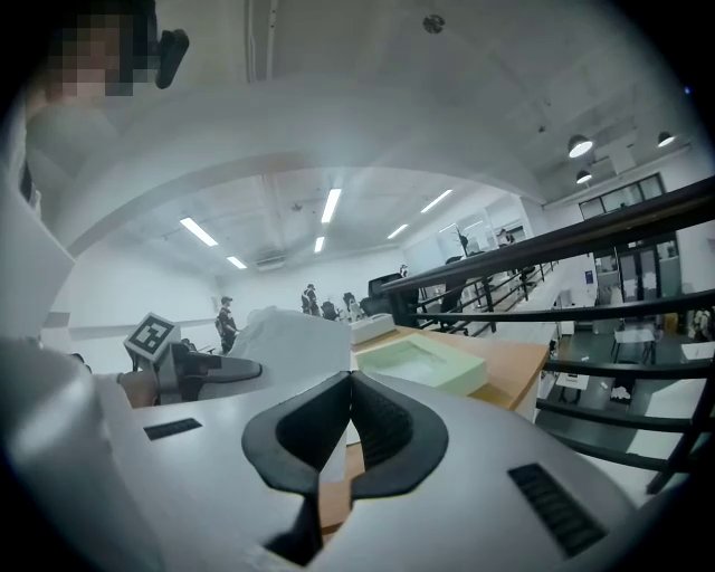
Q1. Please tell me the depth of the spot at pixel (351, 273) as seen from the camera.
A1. 18.2 ft

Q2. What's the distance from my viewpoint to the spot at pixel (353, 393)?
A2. 0.3 ft

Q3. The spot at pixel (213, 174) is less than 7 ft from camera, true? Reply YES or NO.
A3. YES

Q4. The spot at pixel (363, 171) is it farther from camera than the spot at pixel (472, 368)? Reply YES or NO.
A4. YES

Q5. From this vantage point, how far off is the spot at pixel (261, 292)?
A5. 15.4 ft

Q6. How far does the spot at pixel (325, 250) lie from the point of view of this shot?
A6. 18.2 ft

